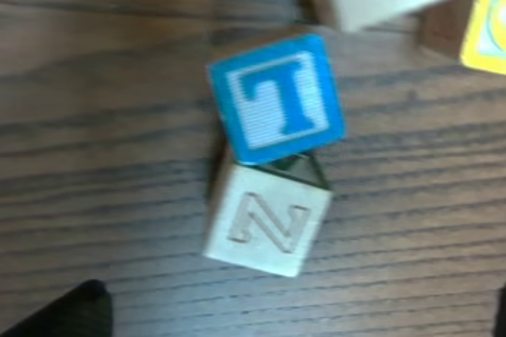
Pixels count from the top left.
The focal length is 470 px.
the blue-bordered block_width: 0.030 m
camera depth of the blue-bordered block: 0.121 m
